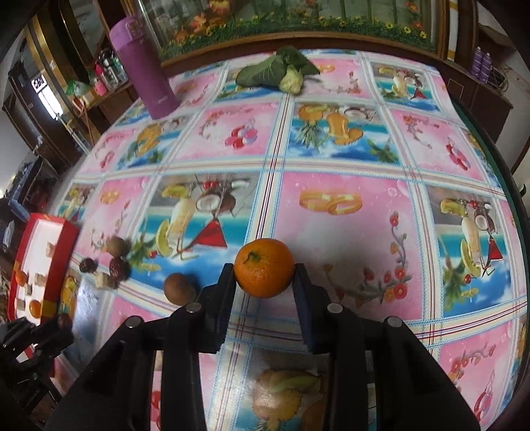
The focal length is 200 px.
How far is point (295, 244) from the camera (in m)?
0.152
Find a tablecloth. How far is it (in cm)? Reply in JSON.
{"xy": [332, 159], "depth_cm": 18.9}
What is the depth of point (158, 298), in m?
0.149
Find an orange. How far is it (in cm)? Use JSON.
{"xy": [264, 273], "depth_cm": 10.6}
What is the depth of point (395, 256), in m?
0.130
